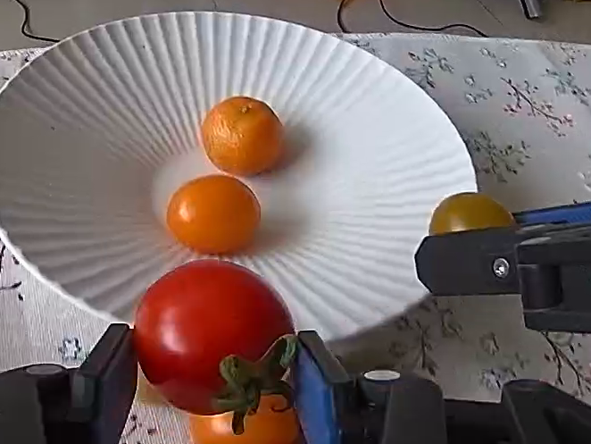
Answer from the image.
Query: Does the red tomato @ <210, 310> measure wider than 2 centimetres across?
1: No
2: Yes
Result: 2
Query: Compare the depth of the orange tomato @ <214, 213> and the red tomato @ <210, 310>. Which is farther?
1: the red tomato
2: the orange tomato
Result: 2
